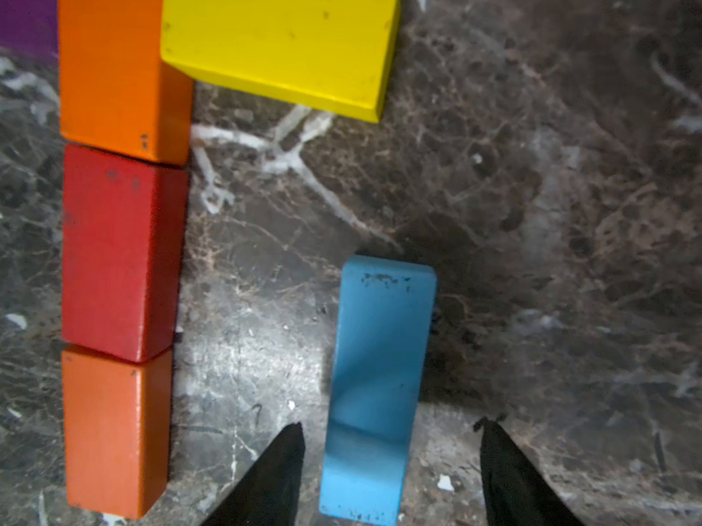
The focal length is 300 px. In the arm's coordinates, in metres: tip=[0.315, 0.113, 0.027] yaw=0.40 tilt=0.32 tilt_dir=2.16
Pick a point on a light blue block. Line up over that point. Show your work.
Light blue block: at (380, 364)
Where the gripper would land: (388, 434)
Gap right in the picture ~ -0.002 m
Gap up in the picture ~ 0.023 m
Picture right, in the arm's axes = (cos(yaw), sin(yaw)) = (cos(0.40), sin(0.40)) = (0.921, 0.389)
Picture up, in the arm's axes = (-sin(yaw), cos(yaw)) = (-0.389, 0.921)
Move = gap right * picture right + gap up * picture up = -0.002 * (0.921, 0.389) + 0.023 * (-0.389, 0.921) = (-0.011, 0.020) m
Target = tip + move = (0.315, 0.113) + (-0.011, 0.020) = (0.304, 0.133) m
Length of the move = sqrt((-0.011)**2 + 0.020**2) = 0.023 m
Lined up to begin with (within 0.02 m)? 0.023 >= 0.02, so no
